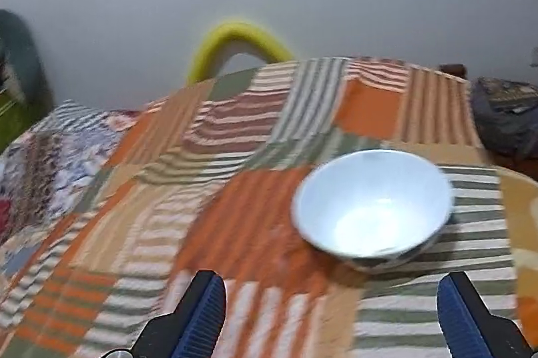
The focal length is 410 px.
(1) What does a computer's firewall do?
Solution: It monitors network traffic and blocks connections that its rules do not allow.
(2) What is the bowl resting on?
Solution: A patchwork-patterned cloth
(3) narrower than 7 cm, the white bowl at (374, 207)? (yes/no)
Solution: No
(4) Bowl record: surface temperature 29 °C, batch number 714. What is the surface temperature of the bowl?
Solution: The bowl's surface temperature is 29 °C.
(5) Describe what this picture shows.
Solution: A robot gripper's two fingers reach toward a white bowl on a striped, patchwork-patterned cloth, with a curved yellow object behind it near a pale wall.
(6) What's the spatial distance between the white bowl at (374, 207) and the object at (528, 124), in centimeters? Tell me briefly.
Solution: Estimated: 113.8 cm.
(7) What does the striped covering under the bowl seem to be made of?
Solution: Fabric
